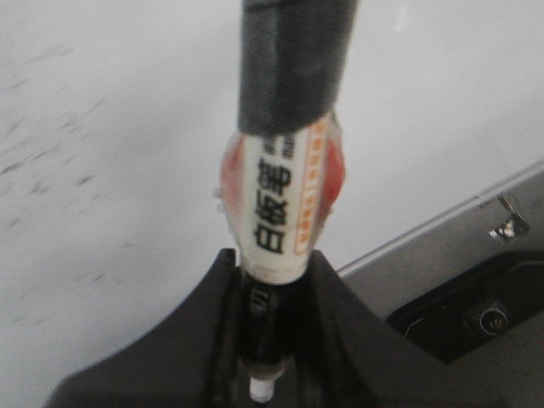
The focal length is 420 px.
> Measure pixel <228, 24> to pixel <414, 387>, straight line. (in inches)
~6.0 inches
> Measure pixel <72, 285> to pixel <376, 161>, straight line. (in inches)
~7.9 inches
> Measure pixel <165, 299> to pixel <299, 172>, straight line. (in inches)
~9.5 inches
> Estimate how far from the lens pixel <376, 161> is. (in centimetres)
~27.2 centimetres
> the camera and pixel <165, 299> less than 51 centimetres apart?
yes
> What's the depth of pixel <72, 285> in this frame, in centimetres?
~25.0 centimetres
